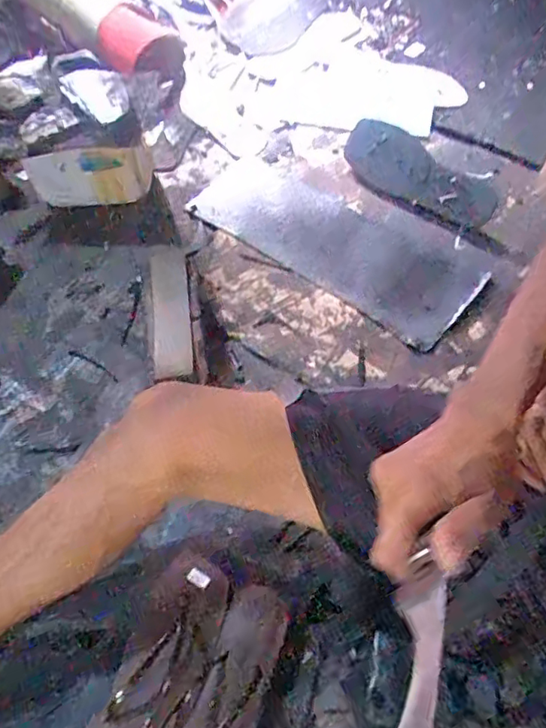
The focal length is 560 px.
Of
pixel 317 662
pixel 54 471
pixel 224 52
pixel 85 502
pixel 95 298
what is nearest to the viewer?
pixel 85 502

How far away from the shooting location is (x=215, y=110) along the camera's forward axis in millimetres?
997

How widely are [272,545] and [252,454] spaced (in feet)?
0.524

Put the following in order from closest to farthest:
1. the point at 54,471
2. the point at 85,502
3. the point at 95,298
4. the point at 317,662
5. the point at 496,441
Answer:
the point at 496,441, the point at 85,502, the point at 317,662, the point at 54,471, the point at 95,298

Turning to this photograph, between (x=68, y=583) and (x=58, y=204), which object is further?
(x=58, y=204)

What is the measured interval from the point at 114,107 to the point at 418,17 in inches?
25.99

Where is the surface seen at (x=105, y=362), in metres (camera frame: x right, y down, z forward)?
(-0.237, -0.002, 0.792)

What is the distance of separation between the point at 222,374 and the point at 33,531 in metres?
0.300

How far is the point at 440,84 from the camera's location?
981 mm

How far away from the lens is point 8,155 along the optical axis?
2.685 ft

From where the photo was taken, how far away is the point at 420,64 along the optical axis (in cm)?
102.3

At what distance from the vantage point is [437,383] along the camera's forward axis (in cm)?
73.8

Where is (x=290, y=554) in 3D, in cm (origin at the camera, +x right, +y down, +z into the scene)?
(2.0, 21.9, 64.3)

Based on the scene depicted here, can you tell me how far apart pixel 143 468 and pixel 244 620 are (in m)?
0.221

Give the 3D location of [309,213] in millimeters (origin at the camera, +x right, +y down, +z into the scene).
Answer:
(58, -239, 888)

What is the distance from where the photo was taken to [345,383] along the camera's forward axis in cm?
74.2

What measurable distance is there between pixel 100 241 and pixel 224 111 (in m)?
0.333

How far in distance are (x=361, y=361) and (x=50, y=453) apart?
432mm

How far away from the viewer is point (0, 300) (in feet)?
2.856

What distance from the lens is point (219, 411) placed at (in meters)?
0.552

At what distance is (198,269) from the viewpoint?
0.838 metres

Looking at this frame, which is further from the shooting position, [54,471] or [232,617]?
[54,471]
